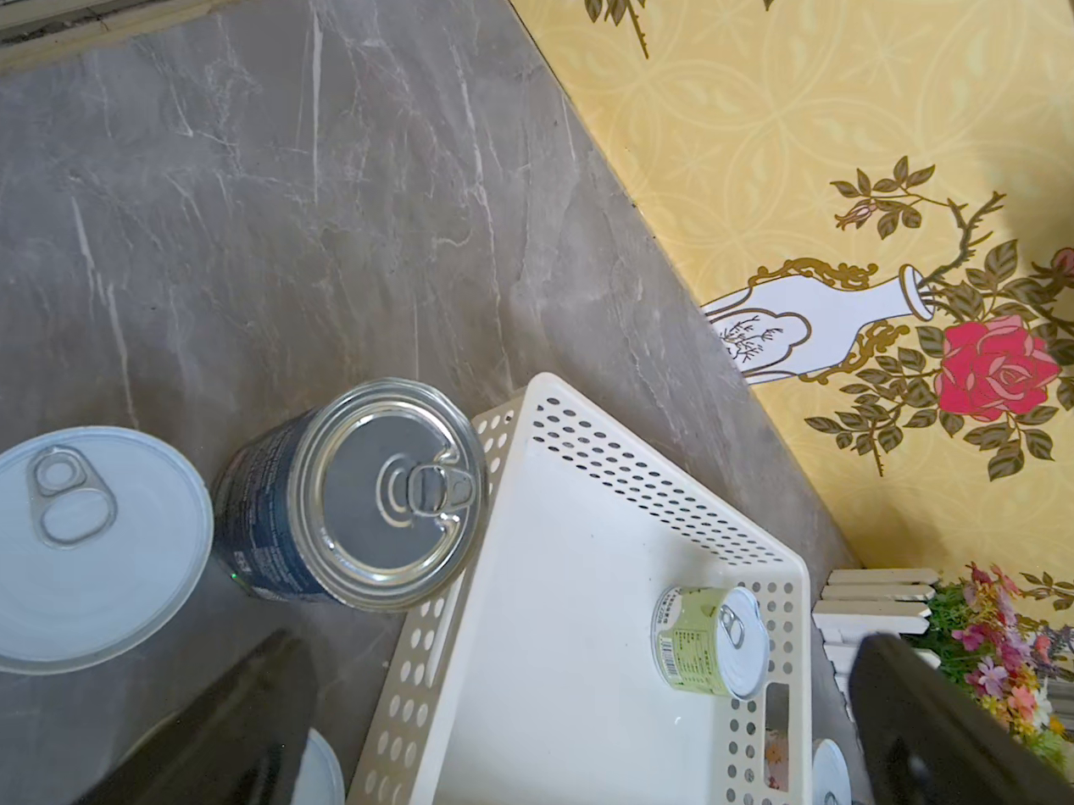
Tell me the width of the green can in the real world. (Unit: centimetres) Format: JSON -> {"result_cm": 9.7}
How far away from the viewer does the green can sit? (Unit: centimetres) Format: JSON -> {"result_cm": 42.5}
